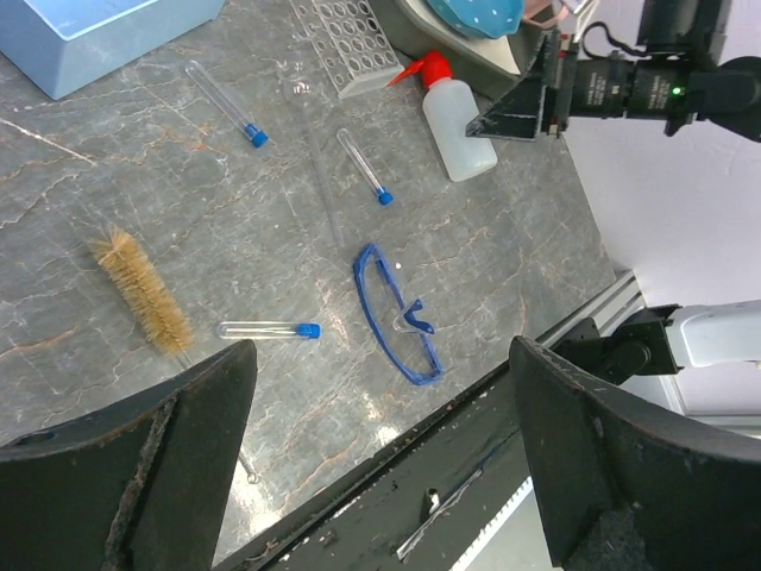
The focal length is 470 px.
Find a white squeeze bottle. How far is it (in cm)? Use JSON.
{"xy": [450, 107], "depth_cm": 52.3}
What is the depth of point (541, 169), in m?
0.71
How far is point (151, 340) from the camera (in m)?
0.32
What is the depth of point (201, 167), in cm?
37.1
